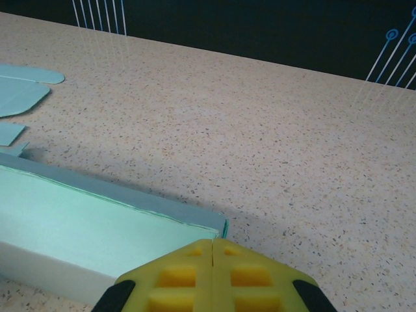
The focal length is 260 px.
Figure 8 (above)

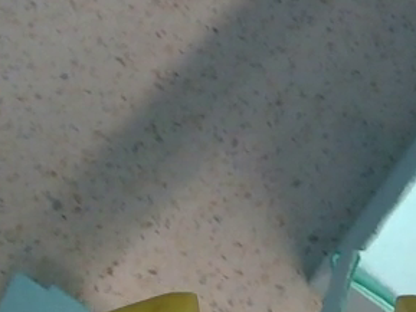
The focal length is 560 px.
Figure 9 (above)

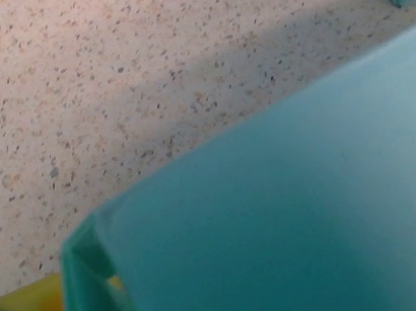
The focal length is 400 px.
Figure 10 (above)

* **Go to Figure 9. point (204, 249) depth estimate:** 26 cm
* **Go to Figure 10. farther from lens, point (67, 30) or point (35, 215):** Point (67, 30)
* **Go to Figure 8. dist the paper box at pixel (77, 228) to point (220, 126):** 26 cm
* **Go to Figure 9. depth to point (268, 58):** 28 cm
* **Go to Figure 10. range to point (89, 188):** 17 cm
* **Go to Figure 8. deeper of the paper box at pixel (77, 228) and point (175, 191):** Point (175, 191)
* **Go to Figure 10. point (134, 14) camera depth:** 22 cm
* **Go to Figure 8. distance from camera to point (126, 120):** 34 cm
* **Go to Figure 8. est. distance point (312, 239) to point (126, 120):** 26 cm
